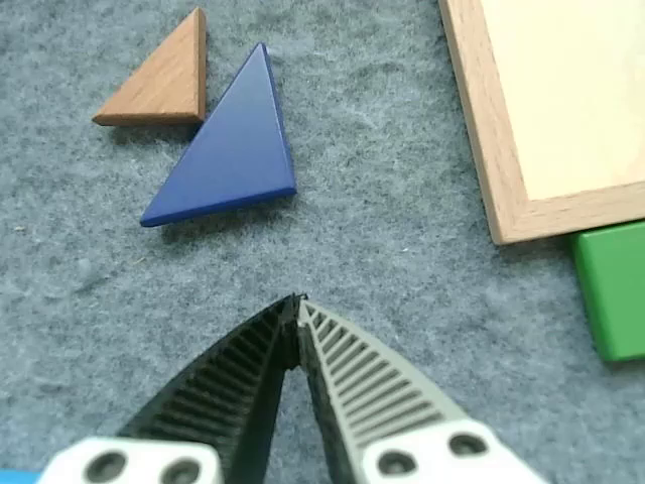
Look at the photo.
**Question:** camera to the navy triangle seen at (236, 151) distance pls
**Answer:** 13.3 centimetres

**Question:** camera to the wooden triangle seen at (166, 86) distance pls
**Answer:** 13.7 centimetres

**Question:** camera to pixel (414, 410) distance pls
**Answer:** 8.3 centimetres

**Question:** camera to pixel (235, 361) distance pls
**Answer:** 10.2 centimetres

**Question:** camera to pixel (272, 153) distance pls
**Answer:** 13.3 centimetres

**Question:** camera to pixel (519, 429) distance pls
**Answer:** 12.7 centimetres

